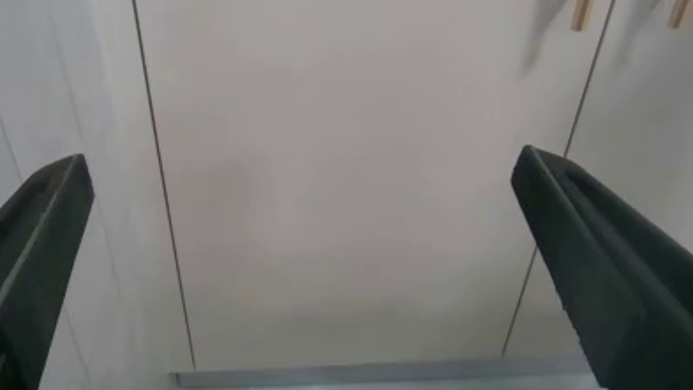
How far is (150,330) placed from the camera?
1.927ft

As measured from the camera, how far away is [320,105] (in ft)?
1.61

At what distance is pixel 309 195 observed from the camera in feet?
1.81

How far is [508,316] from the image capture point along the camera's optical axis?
28.62 inches

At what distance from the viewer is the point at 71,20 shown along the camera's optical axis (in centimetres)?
35.6

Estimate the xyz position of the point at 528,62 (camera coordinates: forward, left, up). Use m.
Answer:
(0.507, -0.149, 0.111)

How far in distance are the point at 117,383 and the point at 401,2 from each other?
390 millimetres

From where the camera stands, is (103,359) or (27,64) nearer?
(27,64)

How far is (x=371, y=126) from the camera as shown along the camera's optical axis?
1.692 feet

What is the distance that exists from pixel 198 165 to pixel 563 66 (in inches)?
12.79

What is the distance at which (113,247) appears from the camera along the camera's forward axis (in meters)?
0.46

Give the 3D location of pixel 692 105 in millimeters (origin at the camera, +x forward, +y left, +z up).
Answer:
(570, -310, 82)

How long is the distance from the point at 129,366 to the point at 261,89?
28.2 cm

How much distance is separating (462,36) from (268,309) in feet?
1.18

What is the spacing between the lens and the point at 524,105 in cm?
53.6

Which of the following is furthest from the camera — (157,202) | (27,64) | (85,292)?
(157,202)

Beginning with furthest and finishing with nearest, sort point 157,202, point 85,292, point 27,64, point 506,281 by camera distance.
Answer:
1. point 506,281
2. point 157,202
3. point 85,292
4. point 27,64

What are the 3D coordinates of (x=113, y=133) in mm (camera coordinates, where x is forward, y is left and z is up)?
(450, 191, 51)

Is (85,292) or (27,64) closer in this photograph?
(27,64)

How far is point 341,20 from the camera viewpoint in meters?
0.45

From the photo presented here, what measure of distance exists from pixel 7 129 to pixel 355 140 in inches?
12.14

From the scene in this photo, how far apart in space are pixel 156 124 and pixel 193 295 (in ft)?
0.73
